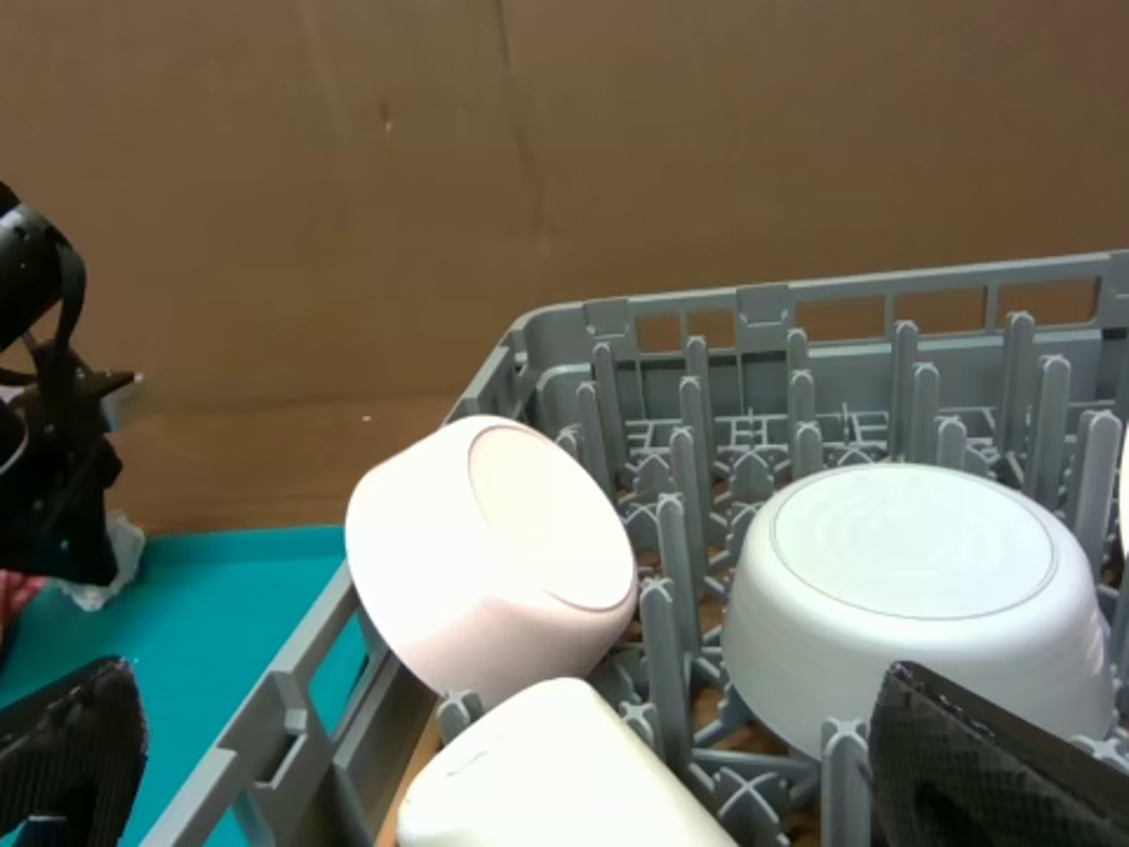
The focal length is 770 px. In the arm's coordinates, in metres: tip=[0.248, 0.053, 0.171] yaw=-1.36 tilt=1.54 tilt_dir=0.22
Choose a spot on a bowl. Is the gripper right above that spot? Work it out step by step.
Bowl: pixel (911, 565)
Going straight down, the gripper lands: below the image
Gap right in the image: about 0.106 m
Gap up in the image: about 0.114 m
Image right, in the arm's axes = (cos(yaw), sin(yaw)) = (cos(-1.36), sin(-1.36)) = (0.209, -0.978)
Image up, in the arm's axes = (-sin(yaw), cos(yaw)) = (0.978, 0.209)
Move = gap right * image right + gap up * image up = 0.106 * (0.209, -0.978) + 0.114 * (0.978, 0.209) = (0.134, -0.080) m
Goal = tip + move = (0.248, 0.053) + (0.134, -0.080) = (0.382, -0.027) m
Length of the move = sqrt(0.134^2 + (-0.080)^2) = 0.156 m
Lined up (within 0.02 m)? 0.156 >= 0.02, so no
